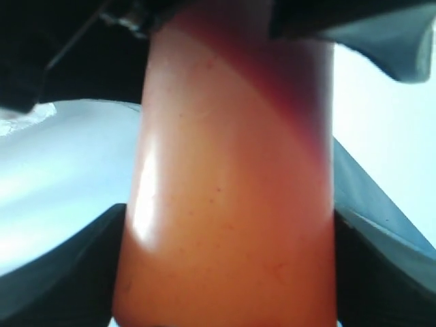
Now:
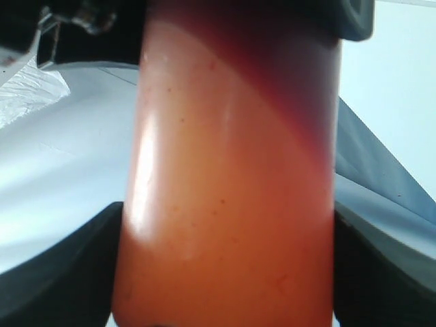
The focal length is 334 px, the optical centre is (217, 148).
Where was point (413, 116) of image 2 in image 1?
[398, 144]
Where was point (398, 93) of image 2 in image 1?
[383, 121]
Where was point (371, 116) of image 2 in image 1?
[357, 141]
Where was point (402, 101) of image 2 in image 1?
[387, 128]
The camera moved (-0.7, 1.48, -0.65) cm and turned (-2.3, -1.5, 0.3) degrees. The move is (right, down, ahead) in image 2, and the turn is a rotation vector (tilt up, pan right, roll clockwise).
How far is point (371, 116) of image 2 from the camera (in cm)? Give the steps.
Match in image 1: (357, 141)
Lens distortion: small
With the camera's turn undone = (357, 141) rotated by (2.3, 1.5, -0.3) degrees = (368, 127)
Parallax in y = 127 - 116 = 11 px
Pixels from centre = 127 - 148 = -21 px
Depth = (focal length * move down - pixels from centre * move ahead) / parallax = (334 * 1.48 - (-21) * (-0.65)) / 11 = (494.32 - 13.65) / 11 = 480.67 / 11 = 43.7 cm
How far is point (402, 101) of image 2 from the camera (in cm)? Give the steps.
Match in image 1: (387, 128)
Lens distortion: small
With the camera's turn undone = (387, 128) rotated by (2.3, 1.5, -0.3) degrees = (399, 113)
Parallax in y = 113 - 101 = 12 px
Pixels from centre = 113 - 148 = -35 px
Depth = (focal length * move down - pixels from centre * move ahead) / parallax = (334 * 1.48 - (-35) * (-0.65)) / 12 = (494.32 - 22.75) / 12 = 471.57 / 12 = 39.3 cm
